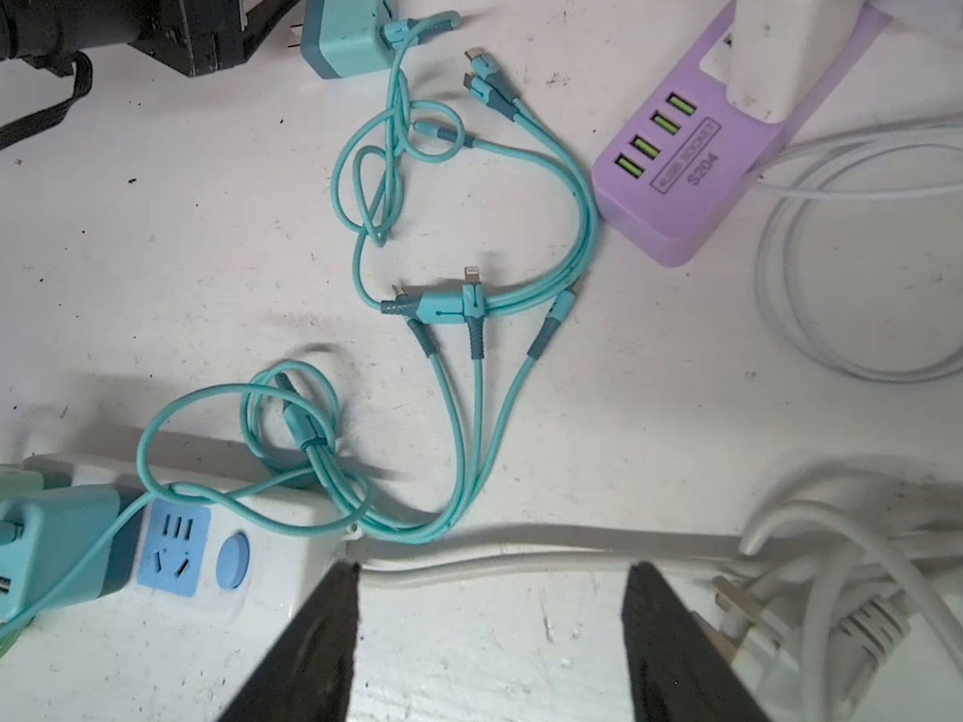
If the power strip at (x=273, y=500) were moved to the opposite side of the gripper, would it then be to the left of the gripper from the camera's view?
=> No
Going from the bottom of the image toward the top, which do you get to later: the teal charger at (x=62, y=551) or the teal plug at (x=348, y=31)?
=> The teal plug
For 'the gripper does not have the teal plug at (x=348, y=31) on its ___ side' to be inaccurate in the camera view, which word goes in the blank, right or left?
=> Left
To back off from the power strip at (x=273, y=500), should the gripper head left or right in the camera's view?
=> Right
If I stand where the camera is, which way do I move my hand to go from the teal plug at (x=348, y=31) to the teal charger at (x=62, y=551), left or right?
=> Left
Panning which way, left or right, would carry the free blue socket at (x=176, y=551) out of view before it ever reaches the centre?
=> Right
